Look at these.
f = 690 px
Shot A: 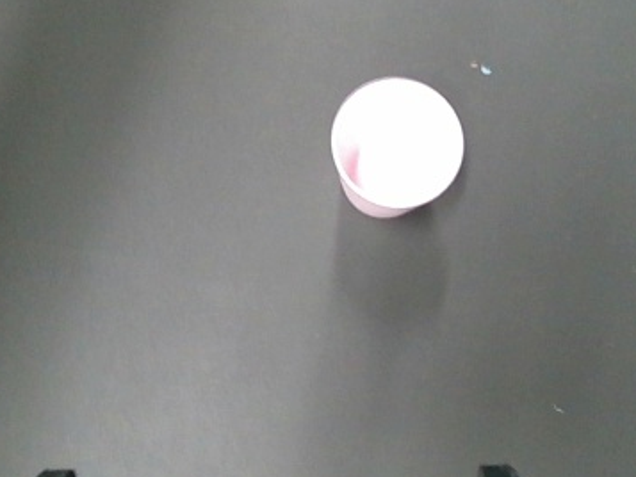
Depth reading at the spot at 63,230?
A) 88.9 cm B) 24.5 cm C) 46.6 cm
C
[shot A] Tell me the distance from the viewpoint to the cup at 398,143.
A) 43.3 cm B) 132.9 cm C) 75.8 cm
A
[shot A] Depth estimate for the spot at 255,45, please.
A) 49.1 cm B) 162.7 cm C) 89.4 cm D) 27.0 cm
A
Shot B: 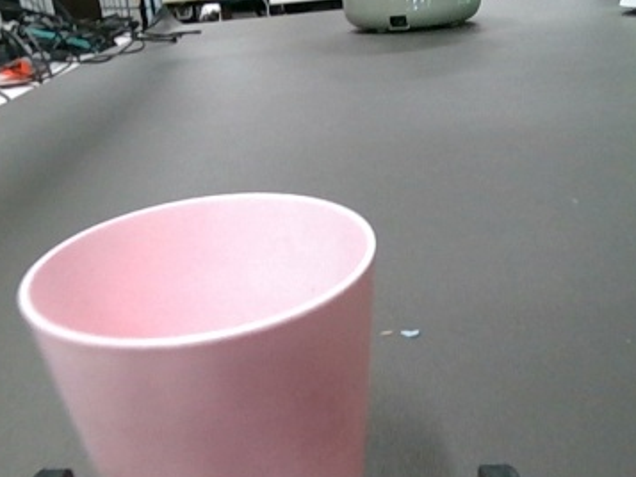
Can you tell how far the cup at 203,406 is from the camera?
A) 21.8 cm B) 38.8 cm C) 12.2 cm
C
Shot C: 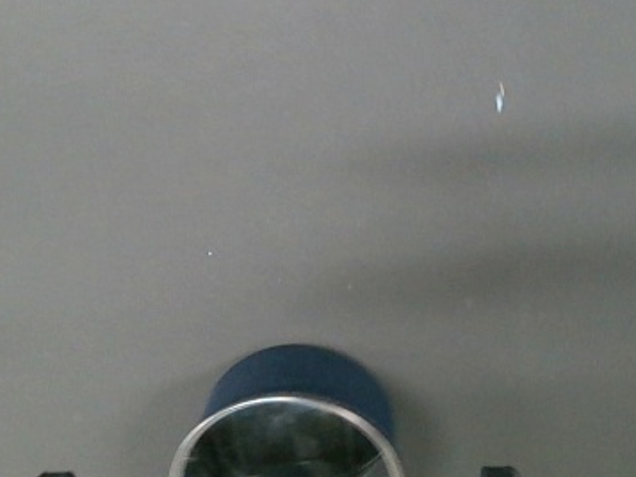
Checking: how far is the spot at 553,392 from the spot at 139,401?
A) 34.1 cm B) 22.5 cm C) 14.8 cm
A
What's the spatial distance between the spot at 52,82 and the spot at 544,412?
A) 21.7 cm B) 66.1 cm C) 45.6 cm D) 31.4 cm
C
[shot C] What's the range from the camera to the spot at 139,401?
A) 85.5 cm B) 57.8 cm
B
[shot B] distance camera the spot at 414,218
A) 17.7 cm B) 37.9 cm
B
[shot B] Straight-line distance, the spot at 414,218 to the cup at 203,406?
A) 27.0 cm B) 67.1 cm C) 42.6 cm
A
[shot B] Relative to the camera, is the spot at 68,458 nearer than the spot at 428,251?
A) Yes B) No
A
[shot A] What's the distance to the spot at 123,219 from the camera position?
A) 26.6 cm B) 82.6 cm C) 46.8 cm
C
